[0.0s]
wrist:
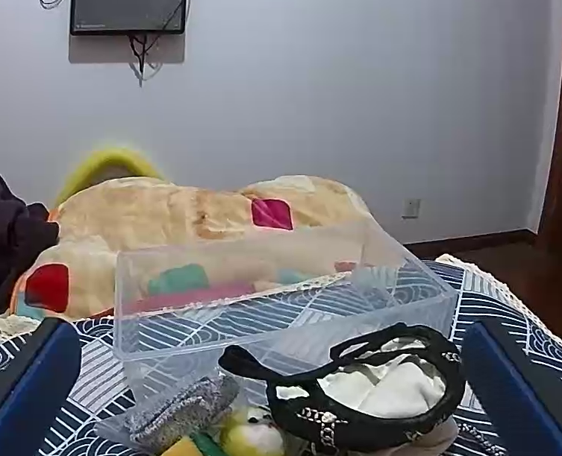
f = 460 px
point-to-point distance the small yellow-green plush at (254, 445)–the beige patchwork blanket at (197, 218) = 65 centimetres.
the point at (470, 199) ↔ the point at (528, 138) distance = 49 centimetres.
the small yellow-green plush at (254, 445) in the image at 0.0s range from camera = 26 centimetres.
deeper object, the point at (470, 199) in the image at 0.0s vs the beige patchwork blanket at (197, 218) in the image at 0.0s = The point at (470, 199) in the image at 0.0s.
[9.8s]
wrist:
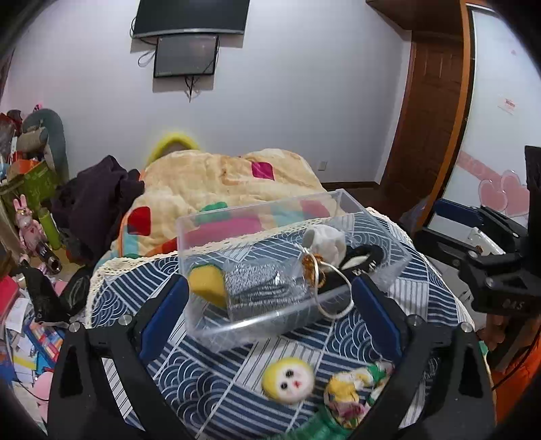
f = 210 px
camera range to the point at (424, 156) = 157 centimetres.
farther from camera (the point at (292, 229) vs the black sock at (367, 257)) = The point at (292, 229).
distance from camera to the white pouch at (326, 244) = 21 centimetres.
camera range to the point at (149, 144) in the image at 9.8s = 120 centimetres.
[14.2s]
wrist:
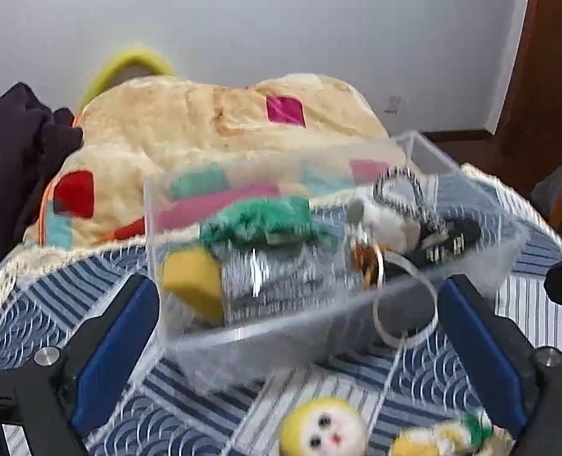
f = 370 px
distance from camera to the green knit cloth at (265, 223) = 22 centimetres.
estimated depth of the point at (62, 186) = 55 centimetres.
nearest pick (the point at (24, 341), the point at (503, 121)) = The point at (24, 341).
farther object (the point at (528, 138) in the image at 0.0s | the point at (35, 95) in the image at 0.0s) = The point at (528, 138) in the image at 0.0s.
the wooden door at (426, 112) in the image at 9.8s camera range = 141 centimetres.
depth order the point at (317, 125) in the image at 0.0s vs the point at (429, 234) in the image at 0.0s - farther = The point at (429, 234) in the image at 0.0s.
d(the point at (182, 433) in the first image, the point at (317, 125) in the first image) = 161 centimetres.
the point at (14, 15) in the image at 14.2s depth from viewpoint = 98 centimetres.
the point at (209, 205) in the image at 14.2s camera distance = 32 centimetres.
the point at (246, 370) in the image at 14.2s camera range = 22 centimetres.
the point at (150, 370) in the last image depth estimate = 24 centimetres.
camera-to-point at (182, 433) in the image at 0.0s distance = 26 centimetres.
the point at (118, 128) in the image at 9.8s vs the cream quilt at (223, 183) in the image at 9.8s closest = The cream quilt at (223, 183) in the image at 9.8s.
